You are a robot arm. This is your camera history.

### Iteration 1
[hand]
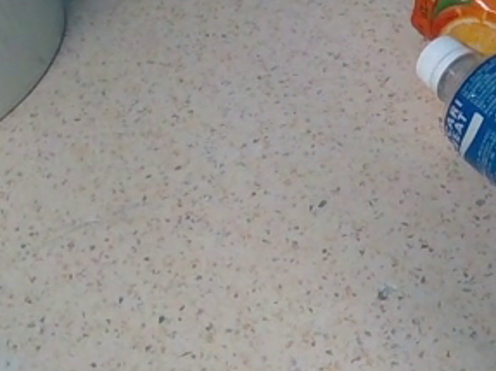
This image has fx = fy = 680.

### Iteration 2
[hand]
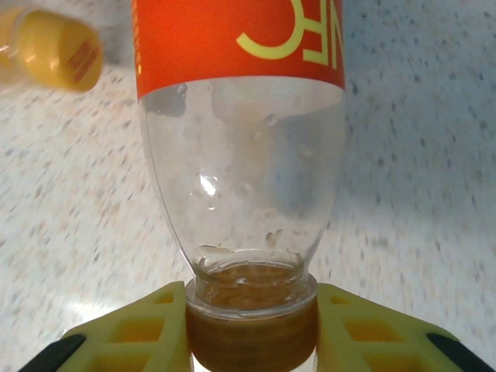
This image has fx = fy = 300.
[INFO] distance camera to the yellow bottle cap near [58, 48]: 11.5 centimeters.
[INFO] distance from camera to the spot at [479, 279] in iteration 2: 14.0 centimeters.
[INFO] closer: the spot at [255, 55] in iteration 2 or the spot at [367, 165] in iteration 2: The spot at [255, 55] in iteration 2.
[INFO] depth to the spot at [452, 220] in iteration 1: 34.9 centimeters.
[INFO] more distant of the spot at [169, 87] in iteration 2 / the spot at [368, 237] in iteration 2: The spot at [368, 237] in iteration 2.
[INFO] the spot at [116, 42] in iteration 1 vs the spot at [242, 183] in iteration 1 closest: The spot at [242, 183] in iteration 1.
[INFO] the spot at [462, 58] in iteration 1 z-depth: 34.5 centimeters.
